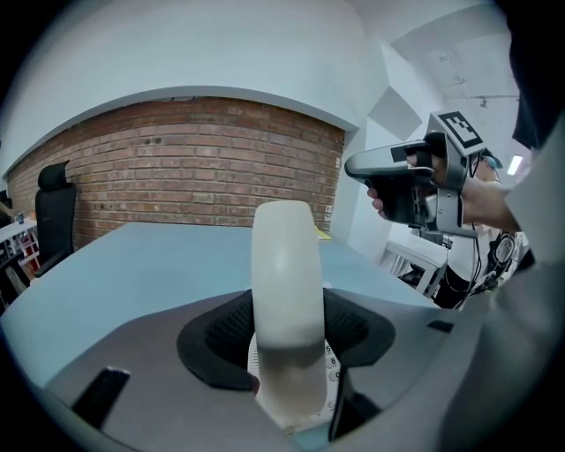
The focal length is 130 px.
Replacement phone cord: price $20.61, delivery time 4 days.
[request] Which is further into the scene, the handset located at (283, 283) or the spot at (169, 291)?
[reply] The spot at (169, 291).
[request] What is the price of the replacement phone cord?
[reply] The replacement phone cord costs $20.61.
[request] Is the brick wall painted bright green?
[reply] No, it's reddish-brown.
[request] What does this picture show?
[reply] A gripper holds a white object over a pale blue table in a room with a brick wall, while a person on the right holds another handheld device.
